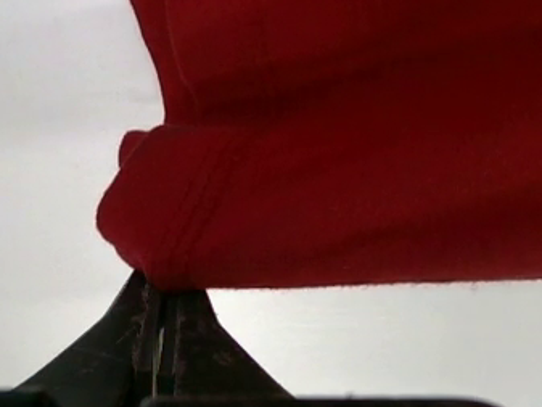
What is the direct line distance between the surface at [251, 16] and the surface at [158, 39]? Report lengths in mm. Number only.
31
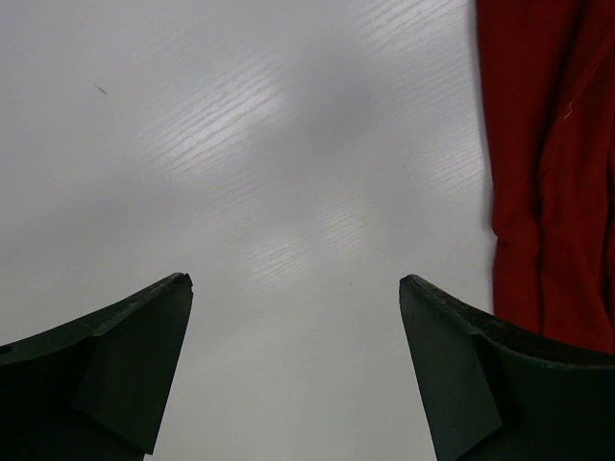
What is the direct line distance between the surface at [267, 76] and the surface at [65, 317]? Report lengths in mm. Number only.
257
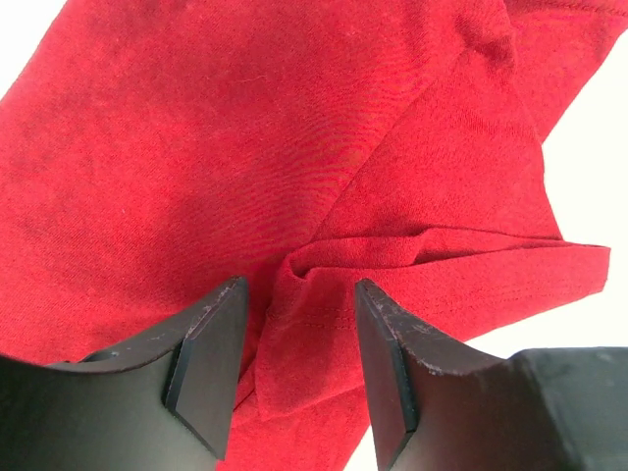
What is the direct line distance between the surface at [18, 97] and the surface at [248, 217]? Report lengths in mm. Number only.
84
